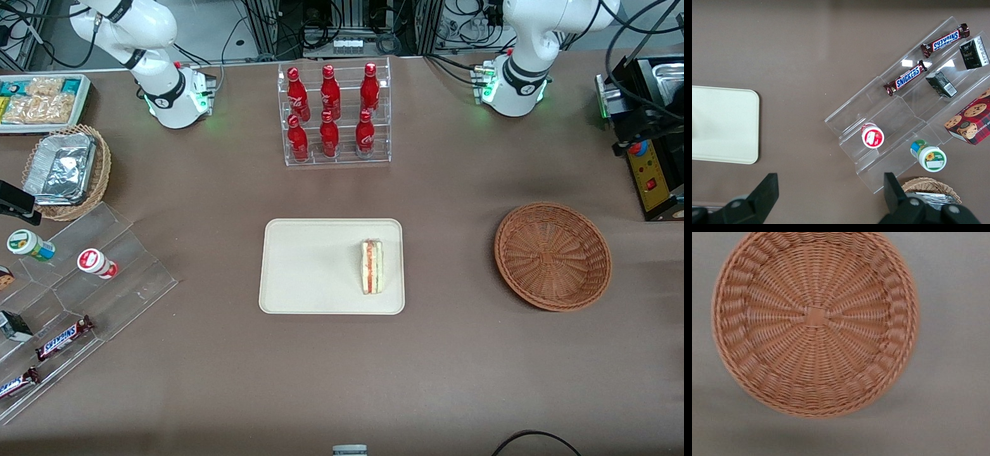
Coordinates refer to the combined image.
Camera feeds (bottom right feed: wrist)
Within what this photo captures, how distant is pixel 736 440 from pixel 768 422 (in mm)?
61

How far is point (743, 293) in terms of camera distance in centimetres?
57.8

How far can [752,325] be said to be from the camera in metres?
0.59

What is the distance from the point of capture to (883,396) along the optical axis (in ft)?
2.04

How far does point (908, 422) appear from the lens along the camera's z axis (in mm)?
627

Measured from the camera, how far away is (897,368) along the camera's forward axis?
0.56 m

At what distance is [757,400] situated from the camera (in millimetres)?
619

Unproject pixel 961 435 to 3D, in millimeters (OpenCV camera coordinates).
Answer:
(200, 152, 632)

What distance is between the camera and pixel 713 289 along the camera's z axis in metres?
0.60

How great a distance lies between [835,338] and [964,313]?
20.5 cm

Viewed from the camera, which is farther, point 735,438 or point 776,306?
point 735,438

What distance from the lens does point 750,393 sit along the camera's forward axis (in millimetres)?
562

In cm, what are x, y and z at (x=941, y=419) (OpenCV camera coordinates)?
(16.5, 12.4, 62.7)

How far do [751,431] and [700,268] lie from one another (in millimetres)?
266

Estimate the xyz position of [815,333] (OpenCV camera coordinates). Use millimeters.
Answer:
(-39, -15, 594)

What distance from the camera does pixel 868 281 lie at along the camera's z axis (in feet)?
1.92

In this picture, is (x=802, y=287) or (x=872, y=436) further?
(x=872, y=436)

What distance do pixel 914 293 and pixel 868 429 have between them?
0.23m

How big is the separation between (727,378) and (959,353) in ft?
1.21

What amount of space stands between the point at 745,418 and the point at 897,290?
31.3cm
